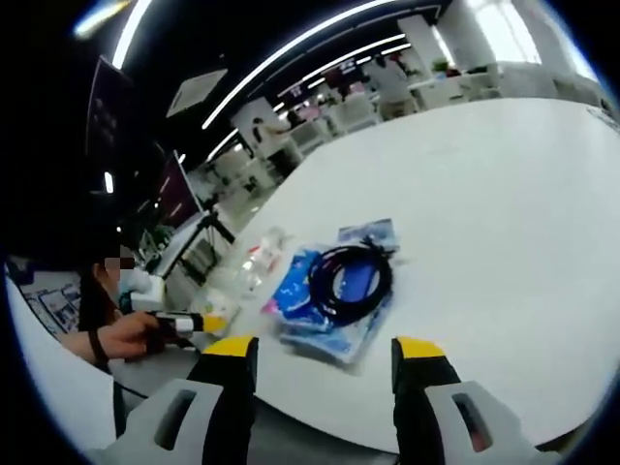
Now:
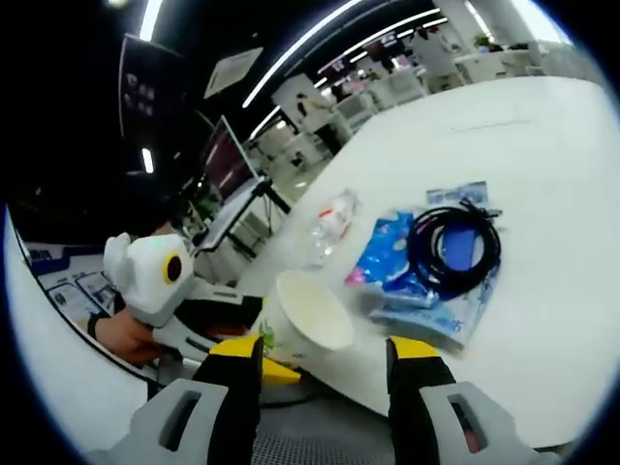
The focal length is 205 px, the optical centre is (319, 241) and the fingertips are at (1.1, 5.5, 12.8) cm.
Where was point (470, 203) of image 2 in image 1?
[370, 241]
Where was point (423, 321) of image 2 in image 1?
[316, 343]
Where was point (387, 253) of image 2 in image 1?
[298, 286]
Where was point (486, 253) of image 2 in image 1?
[380, 285]
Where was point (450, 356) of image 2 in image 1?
[344, 371]
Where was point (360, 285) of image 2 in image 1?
[273, 313]
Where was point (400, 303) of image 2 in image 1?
[301, 328]
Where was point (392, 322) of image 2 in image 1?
[296, 343]
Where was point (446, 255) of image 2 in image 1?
[343, 288]
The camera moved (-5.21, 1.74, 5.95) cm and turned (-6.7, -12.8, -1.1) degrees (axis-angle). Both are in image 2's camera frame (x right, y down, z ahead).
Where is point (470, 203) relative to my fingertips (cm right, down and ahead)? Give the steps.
Same point in image 1: (370, 241)
Lens distortion: too large to triangulate
Depth ≈ 20.0 cm
Right of the camera ≈ 18.7 cm
Down from the camera ≈ -4.6 cm
From the fingertips = (right, down, depth) − fingertips = (18.7, -4.6, 20.0) − (1.1, 5.5, 12.8) = (17.6, -10.1, 7.2) cm
Between the fingers? no
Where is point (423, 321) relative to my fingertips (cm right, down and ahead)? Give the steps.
Same point in image 1: (316, 343)
Lens distortion: too large to triangulate
Depth ≈ 15.7 cm
Right of the camera ≈ 9.4 cm
Down from the camera ≈ 7.2 cm
From the fingertips = (right, down, depth) − fingertips = (9.4, 7.2, 15.7) − (1.1, 5.5, 12.8) = (8.3, 1.7, 2.9) cm
Between the fingers? no
